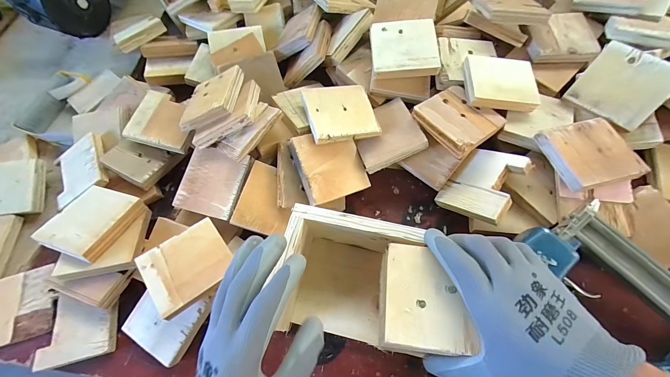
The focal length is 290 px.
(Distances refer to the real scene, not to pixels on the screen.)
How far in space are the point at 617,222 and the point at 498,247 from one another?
21.2cm

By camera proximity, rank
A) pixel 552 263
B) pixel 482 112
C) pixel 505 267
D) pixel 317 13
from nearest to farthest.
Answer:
pixel 505 267 → pixel 552 263 → pixel 482 112 → pixel 317 13

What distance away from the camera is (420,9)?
44.2 cm

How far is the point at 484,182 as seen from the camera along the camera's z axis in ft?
1.187

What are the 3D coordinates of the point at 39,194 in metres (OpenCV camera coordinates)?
(-0.447, 0.009, 0.435)

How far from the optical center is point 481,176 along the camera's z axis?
1.209 feet

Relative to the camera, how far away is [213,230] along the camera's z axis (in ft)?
1.162

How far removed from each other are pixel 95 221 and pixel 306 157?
281mm

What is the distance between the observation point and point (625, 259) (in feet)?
0.997

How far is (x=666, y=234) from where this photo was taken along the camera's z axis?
339mm

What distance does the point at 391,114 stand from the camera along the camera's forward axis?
406 millimetres

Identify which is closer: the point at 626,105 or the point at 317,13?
the point at 626,105

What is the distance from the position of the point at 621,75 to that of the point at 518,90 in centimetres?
12.4

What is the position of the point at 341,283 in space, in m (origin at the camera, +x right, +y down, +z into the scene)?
(0.007, 0.116, 0.351)

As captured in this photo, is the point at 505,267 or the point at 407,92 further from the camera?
the point at 407,92

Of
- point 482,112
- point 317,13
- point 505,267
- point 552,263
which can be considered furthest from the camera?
point 317,13

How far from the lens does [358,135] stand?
0.376 meters

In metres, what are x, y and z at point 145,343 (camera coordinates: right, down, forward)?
(-0.217, 0.177, 0.328)

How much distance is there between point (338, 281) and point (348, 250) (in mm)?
40

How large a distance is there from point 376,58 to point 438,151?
15.5 cm

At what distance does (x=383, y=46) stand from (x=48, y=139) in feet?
1.827

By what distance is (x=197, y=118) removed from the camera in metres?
0.387

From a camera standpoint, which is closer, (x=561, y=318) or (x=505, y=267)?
(x=561, y=318)
